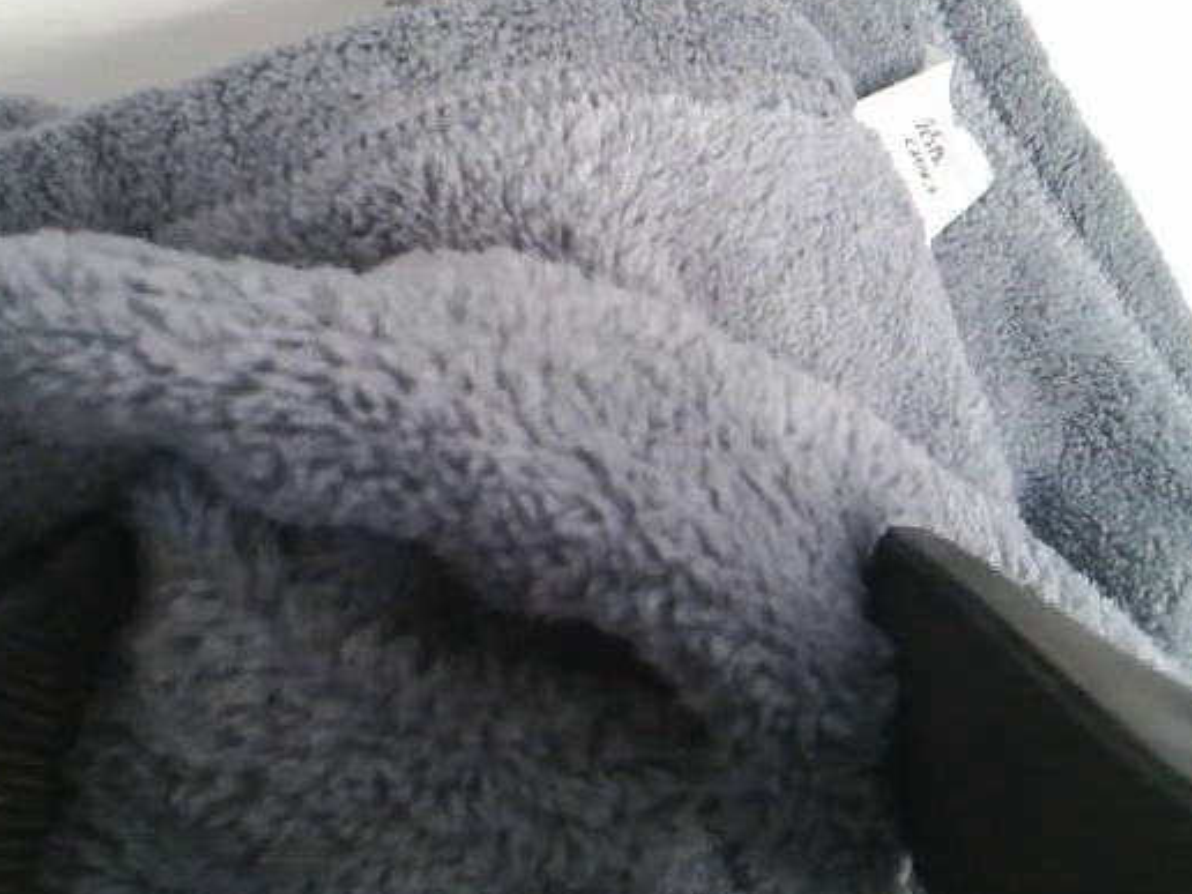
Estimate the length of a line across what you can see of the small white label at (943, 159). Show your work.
Real size ≈ 2.7 cm
Endpoints: (899, 83), (970, 205)
Size in pixels = √((970 − 899)² + (205 − 83)²) = 141 px
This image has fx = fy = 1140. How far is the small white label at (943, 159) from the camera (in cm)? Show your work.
Distance = focal length × real size ÷ size in pixels = 1140 × 2.7 ÷ 141 = 21.8 cm
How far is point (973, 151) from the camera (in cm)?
21.5
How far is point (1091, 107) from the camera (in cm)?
23.4
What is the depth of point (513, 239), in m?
0.134
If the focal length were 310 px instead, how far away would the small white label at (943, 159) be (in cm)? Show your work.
Distance = focal length × real size ÷ size in pixels = 310 × 2.7 ÷ 141 = 5.9 cm
